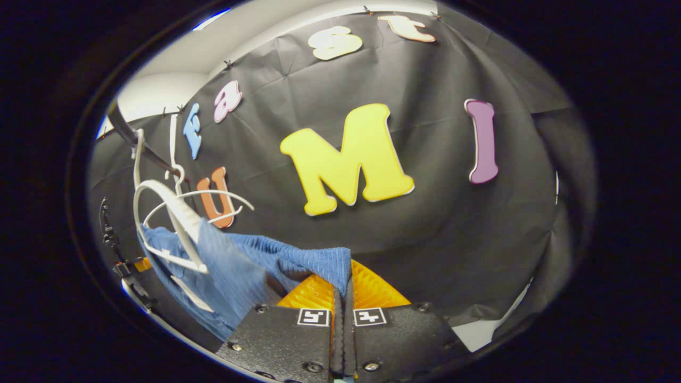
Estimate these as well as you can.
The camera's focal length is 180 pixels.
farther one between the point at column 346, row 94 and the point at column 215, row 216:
the point at column 215, row 216
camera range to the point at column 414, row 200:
440 mm
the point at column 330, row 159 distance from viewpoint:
471 mm
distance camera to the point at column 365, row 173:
454 mm
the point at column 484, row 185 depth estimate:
389 mm
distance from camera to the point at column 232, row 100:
543 mm
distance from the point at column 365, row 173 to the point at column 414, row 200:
160 mm
